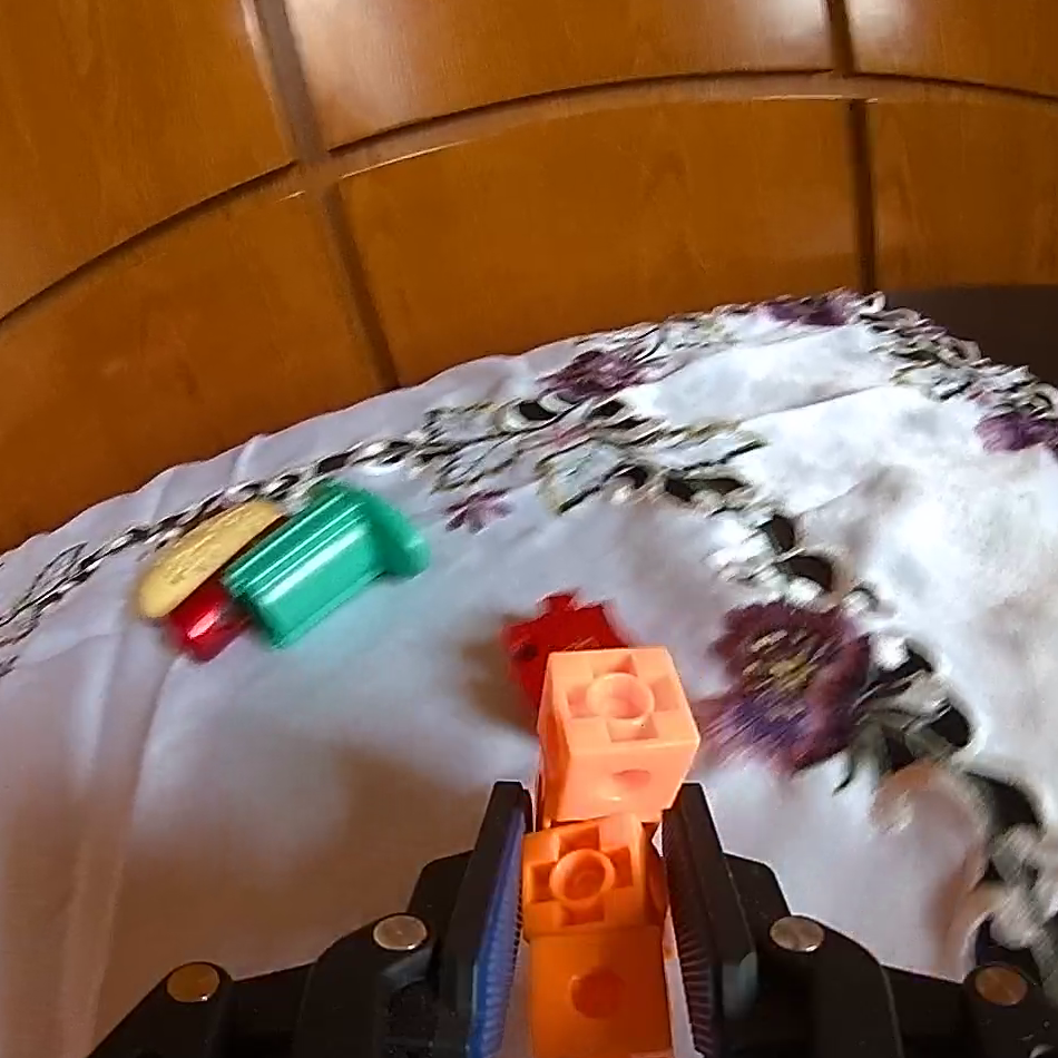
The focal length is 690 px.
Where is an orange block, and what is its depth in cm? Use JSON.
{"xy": [613, 725], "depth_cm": 10.2}
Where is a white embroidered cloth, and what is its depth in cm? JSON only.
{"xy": [1015, 705], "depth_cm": 15.6}
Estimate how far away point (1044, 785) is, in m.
0.136
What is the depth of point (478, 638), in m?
0.218
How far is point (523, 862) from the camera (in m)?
0.103
